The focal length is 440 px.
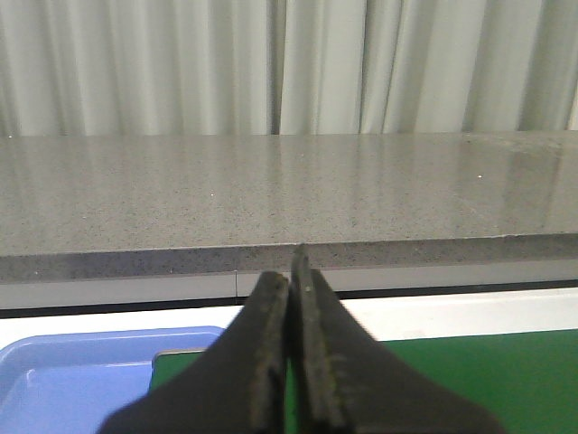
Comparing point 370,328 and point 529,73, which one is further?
point 529,73

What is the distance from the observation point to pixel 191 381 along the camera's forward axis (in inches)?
2.71

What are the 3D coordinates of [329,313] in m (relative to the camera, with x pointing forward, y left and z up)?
(0.093, -0.008, -0.024)

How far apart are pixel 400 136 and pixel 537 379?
834mm

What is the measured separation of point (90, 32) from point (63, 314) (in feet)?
2.338

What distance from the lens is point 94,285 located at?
598 millimetres

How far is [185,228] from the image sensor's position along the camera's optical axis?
0.642 metres

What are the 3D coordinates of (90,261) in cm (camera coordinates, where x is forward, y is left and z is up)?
(58.0, 25.9, -8.4)

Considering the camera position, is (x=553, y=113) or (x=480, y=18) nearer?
(x=480, y=18)

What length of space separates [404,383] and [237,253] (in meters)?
0.539

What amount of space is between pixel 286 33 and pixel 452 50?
0.431m

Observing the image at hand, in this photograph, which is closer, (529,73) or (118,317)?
(118,317)

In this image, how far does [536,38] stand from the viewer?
44.75 inches

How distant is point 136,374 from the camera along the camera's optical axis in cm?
50.3

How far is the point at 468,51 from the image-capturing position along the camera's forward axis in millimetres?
1137

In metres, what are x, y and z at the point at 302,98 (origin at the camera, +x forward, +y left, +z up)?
(1.158, -0.034, 0.258)

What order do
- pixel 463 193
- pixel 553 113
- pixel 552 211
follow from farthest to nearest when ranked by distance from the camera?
pixel 553 113, pixel 463 193, pixel 552 211

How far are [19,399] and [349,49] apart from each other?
3.139 ft

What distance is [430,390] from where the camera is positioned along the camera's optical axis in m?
0.065

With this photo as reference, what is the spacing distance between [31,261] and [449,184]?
0.670 metres

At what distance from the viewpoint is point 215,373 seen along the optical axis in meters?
0.071

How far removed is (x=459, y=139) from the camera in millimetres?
1124

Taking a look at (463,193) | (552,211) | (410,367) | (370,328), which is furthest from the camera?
(463,193)
